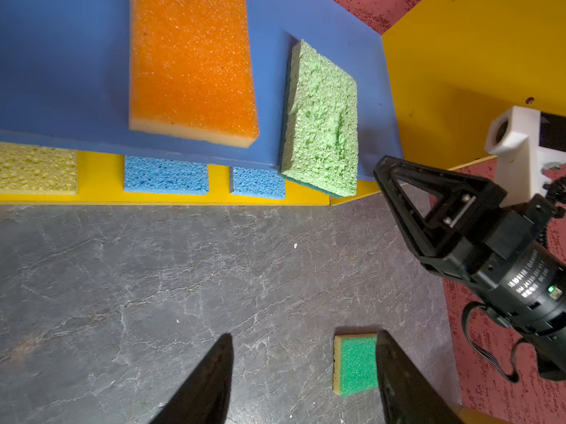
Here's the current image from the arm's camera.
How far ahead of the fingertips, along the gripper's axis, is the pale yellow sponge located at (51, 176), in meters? about 0.125 meters
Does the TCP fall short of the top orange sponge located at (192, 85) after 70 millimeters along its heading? yes
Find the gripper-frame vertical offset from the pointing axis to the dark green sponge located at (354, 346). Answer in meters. down 0.263 meters
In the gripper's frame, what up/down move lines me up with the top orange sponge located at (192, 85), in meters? up 0.082 meters
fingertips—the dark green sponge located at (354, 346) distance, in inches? about 12.9 inches
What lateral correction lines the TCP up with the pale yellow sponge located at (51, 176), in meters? left 0.205 meters
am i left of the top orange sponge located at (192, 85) no
